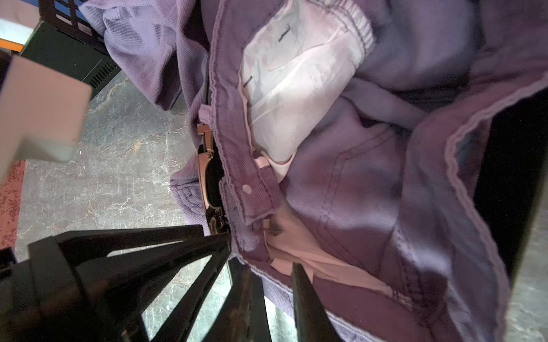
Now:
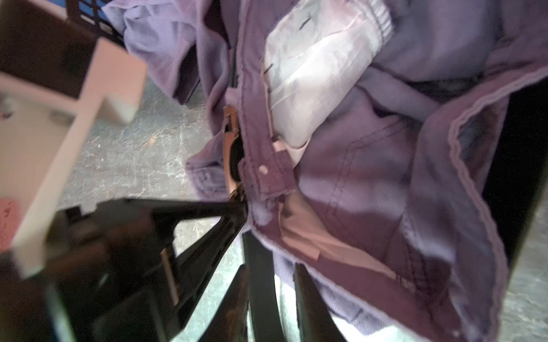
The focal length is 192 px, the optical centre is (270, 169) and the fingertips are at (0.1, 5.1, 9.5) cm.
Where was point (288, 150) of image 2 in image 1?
[273, 165]
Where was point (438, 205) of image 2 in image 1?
[431, 215]
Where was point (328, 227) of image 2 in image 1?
[320, 242]
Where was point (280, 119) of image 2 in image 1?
[262, 134]
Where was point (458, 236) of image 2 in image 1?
[453, 249]
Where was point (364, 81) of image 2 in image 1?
[349, 91]
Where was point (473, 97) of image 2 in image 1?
[467, 112]
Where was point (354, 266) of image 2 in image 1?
[350, 285]
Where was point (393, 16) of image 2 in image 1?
[374, 27]
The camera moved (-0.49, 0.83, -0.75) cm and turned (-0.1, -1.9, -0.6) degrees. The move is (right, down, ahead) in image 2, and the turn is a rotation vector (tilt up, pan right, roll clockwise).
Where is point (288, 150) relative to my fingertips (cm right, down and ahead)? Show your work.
In image 1: (273, 165)
Lens distortion: small, but non-square pixels can throw off triangulation
Estimated depth ≈ 17.1 cm
Right of the camera = (x − centre x) × depth / focal length = (288 − 270) × 17.1 / 192 = 1.6 cm
Down from the camera = (y − centre y) × depth / focal length = (150 − 169) × 17.1 / 192 = -1.7 cm
From the fingertips = (right, down, depth) − fingertips = (1.6, -1.7, 17.1) − (0.1, 5.1, 9.5) = (1.5, -6.8, 7.6) cm
Between the fingers? no
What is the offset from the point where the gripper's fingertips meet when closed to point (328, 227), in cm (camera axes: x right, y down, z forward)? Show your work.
In image 1: (320, 242)
Lens distortion: small, but non-square pixels can throw off triangulation
Estimated depth ≈ 17.0 cm
Right of the camera ≈ 5.2 cm
Down from the camera ≈ 4.8 cm
From the fingertips = (right, down, depth) − fingertips = (5.2, 4.8, 17.0) − (0.1, 5.1, 9.5) = (5.1, -0.3, 7.5) cm
Between the fingers? no
